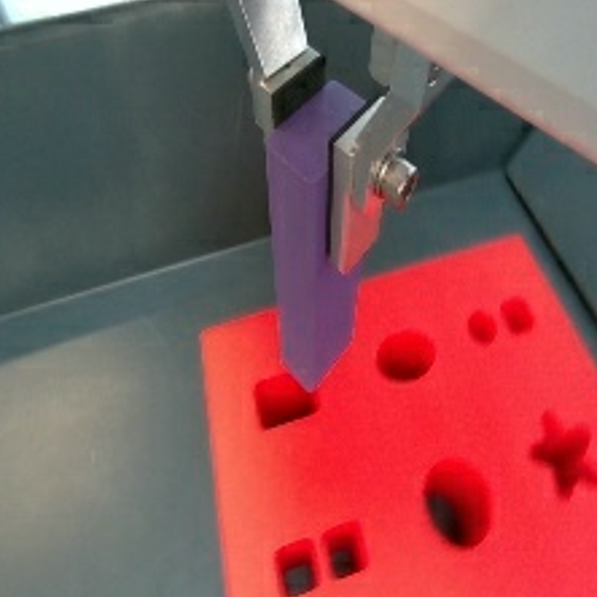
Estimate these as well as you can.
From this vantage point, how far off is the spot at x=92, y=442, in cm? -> 29.0 cm
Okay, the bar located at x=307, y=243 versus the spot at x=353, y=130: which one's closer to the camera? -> the spot at x=353, y=130
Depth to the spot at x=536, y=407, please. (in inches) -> 9.4 in
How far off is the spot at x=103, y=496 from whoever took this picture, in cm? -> 27.3 cm
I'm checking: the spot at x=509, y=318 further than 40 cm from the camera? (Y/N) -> N
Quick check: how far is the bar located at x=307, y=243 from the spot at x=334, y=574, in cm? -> 16.1 cm
